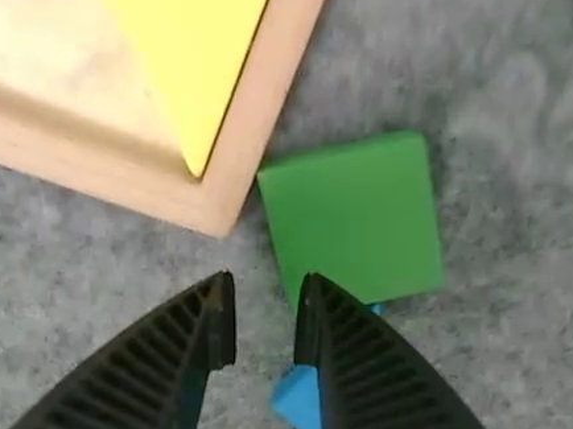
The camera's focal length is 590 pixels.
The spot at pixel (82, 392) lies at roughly 9 cm from the camera.
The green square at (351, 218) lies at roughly 13 cm from the camera.
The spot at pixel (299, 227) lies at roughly 13 cm from the camera.
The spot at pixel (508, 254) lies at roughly 14 cm from the camera.
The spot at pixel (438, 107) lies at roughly 13 cm from the camera.
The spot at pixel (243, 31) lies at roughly 12 cm from the camera.
